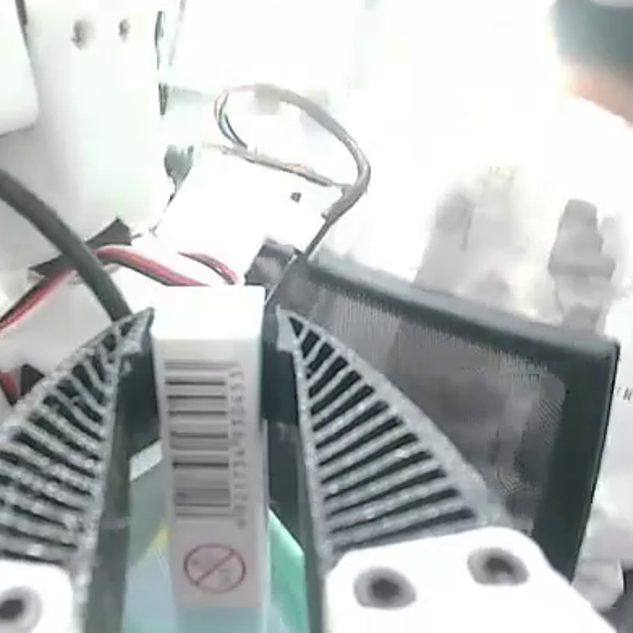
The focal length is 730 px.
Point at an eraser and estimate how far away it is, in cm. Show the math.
Location: (208, 471)
Edges: (162, 461), (265, 459)
Apparent size = sqrt((265 - 162)**2 + (461 - 459)**2) = 103 px
Physical size ~ 1.9 cm
Distance = focal length * physical size / apparent size = 730 * 1.9 / 103 = 13.5 cm
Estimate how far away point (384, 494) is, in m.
0.09
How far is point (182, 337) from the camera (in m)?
0.12
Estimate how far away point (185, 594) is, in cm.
14.2
